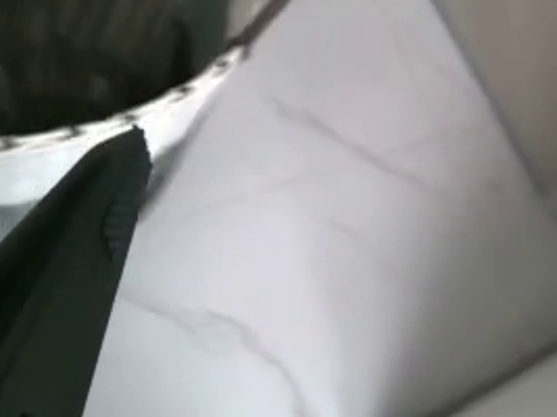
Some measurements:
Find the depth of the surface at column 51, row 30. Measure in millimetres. About 924 mm.
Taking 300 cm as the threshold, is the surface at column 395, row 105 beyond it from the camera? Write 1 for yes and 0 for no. 0
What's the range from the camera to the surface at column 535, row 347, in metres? About 1.133 m.
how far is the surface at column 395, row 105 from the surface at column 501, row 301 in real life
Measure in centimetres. About 38.5 cm.
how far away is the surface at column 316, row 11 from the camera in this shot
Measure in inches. About 45.8 in.
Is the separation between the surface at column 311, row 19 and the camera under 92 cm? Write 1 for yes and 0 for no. 0
